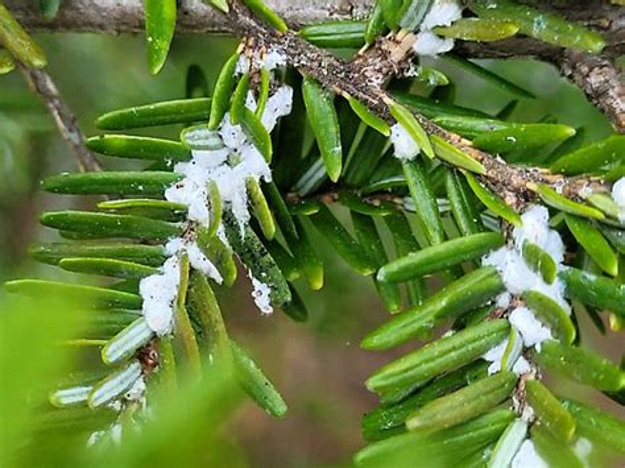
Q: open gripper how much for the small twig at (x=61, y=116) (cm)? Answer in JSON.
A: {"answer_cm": 0.2}
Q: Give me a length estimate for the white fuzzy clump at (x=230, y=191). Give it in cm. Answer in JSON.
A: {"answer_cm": 2.8}
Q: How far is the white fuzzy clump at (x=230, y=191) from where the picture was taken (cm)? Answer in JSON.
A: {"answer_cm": 11.8}
